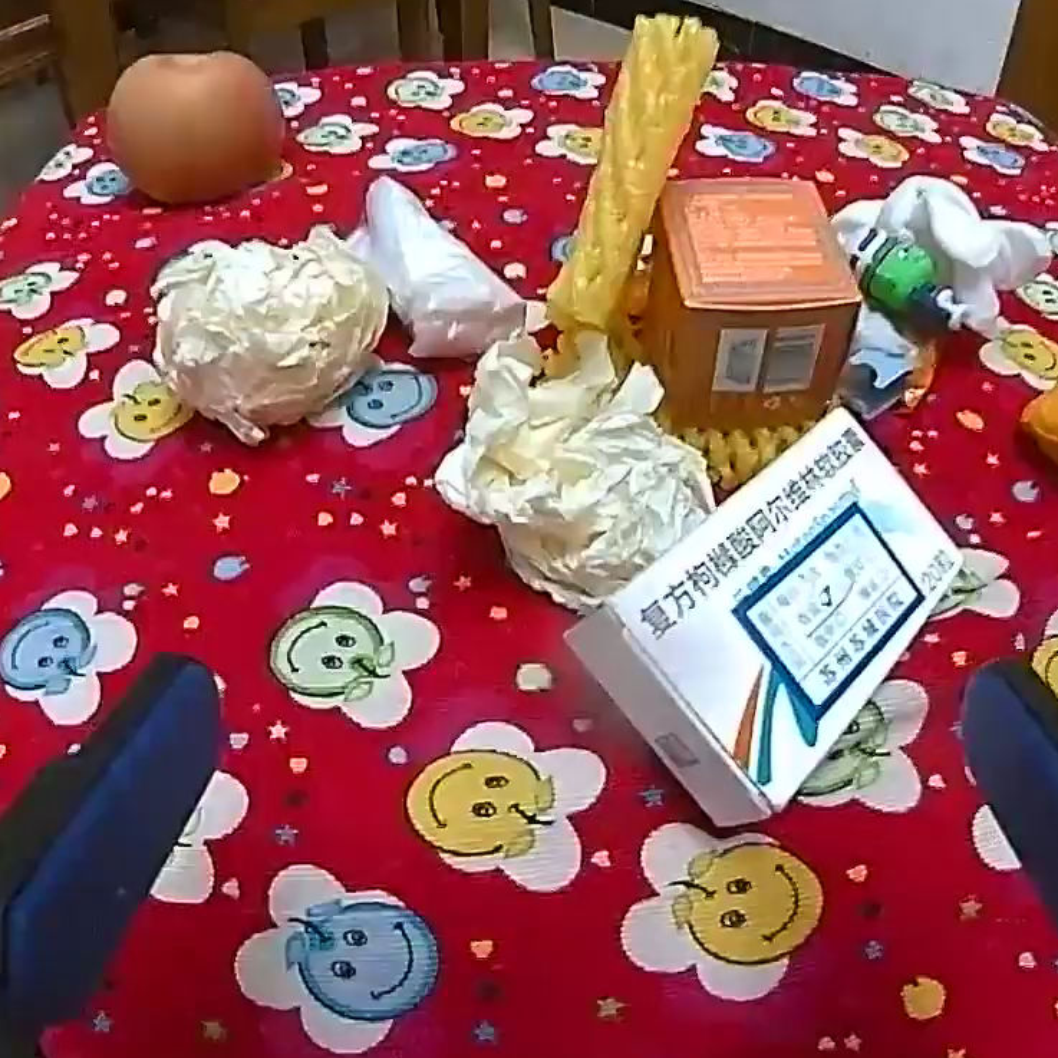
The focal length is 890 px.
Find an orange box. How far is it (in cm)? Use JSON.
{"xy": [748, 322], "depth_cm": 20.4}
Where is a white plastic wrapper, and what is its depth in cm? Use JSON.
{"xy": [564, 464], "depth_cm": 19.2}
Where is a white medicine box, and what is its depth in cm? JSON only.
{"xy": [748, 646], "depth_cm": 15.7}
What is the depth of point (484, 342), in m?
0.262
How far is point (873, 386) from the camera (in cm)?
23.1
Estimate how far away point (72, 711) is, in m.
0.168
